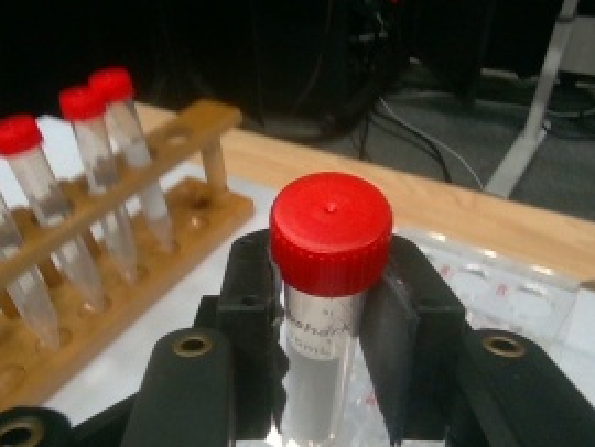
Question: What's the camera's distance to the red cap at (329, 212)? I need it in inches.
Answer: 3 inches

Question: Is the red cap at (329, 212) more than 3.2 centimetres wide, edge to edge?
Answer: no

